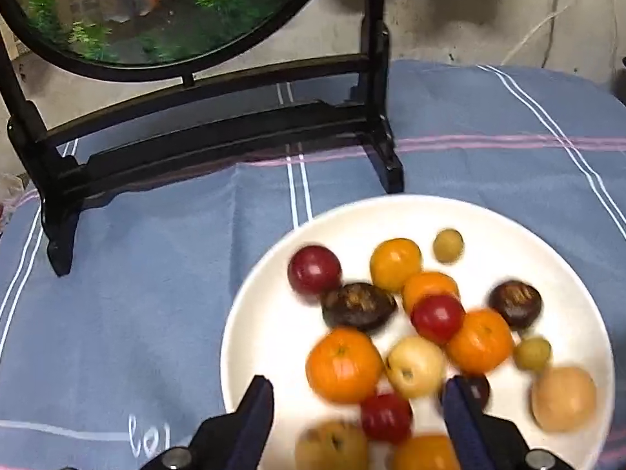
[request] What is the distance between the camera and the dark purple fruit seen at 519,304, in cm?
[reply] 25.5 centimeters, roughly.
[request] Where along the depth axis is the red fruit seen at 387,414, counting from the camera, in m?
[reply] Somewhere near 0.208 meters.
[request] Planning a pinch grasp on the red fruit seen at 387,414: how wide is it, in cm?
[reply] I'd estimate 2.8 centimeters.
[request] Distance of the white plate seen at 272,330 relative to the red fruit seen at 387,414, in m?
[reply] My estimate is 0.098 meters.
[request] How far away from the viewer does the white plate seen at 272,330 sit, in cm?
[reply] 26.0 centimeters, roughly.
